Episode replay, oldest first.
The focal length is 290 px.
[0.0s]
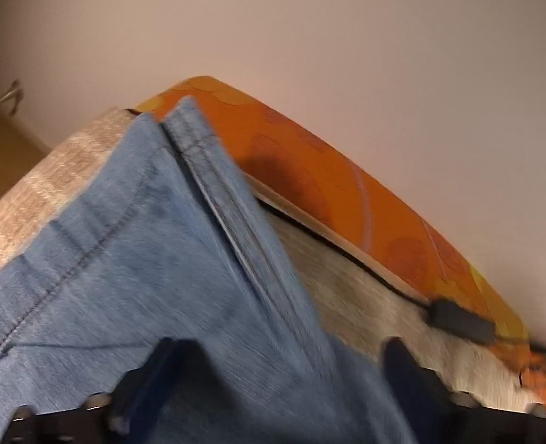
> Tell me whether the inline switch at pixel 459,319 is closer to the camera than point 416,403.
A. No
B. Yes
A
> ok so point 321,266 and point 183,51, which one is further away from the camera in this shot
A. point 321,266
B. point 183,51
B
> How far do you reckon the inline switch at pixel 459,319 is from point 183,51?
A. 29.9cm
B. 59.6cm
A
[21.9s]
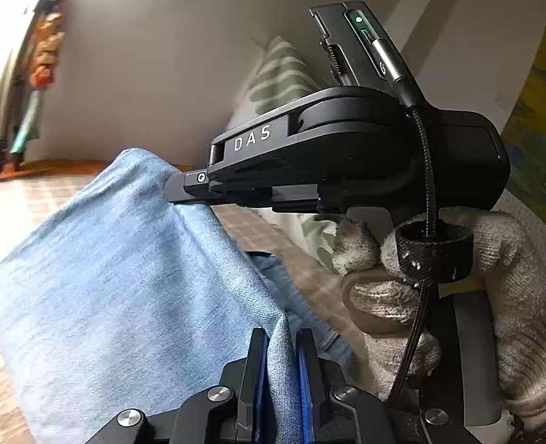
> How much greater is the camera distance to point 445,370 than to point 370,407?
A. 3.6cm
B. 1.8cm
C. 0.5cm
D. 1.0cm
A
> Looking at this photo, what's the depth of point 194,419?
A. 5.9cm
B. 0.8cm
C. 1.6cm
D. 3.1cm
A
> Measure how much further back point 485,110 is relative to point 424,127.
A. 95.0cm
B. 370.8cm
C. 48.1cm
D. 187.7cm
A
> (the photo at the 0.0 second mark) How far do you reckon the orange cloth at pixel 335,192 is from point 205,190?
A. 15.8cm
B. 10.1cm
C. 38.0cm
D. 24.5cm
B
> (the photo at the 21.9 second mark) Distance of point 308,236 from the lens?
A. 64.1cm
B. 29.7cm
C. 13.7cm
A
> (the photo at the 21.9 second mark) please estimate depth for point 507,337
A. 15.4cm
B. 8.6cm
B
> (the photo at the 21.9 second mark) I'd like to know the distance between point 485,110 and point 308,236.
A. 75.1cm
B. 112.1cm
B
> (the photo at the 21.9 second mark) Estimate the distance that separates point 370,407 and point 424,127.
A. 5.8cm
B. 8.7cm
B
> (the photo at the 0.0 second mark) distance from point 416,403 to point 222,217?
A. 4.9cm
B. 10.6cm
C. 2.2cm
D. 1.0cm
B
